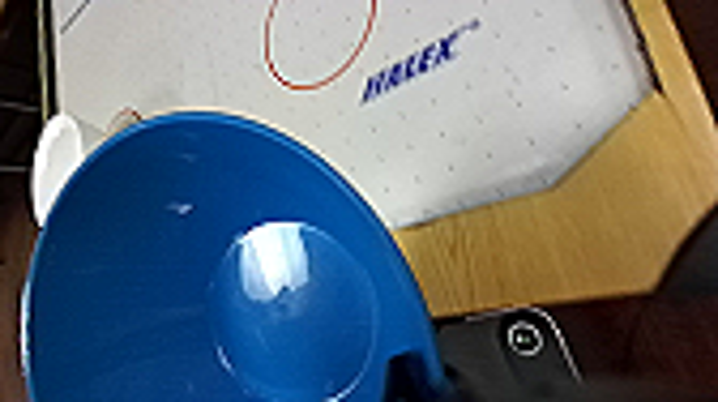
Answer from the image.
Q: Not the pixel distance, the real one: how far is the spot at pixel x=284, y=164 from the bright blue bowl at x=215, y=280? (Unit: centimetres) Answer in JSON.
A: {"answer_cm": 9}
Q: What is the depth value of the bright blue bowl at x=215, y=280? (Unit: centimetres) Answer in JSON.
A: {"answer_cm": 20}
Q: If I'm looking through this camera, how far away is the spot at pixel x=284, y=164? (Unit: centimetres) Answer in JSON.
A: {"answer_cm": 14}
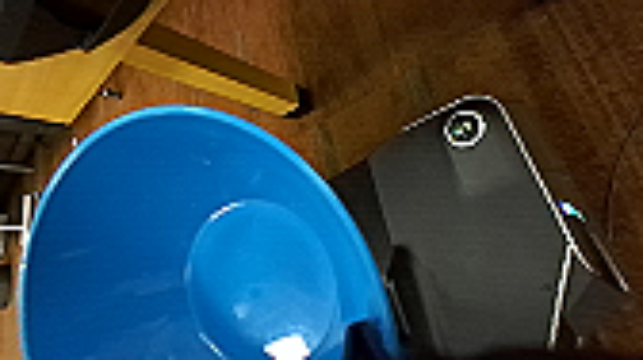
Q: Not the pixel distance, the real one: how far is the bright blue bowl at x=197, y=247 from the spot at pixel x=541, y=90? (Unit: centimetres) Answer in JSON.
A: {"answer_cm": 76}
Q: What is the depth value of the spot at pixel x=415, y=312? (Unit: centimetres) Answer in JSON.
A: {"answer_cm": 50}
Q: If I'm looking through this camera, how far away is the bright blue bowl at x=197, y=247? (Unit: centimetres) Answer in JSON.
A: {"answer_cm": 19}
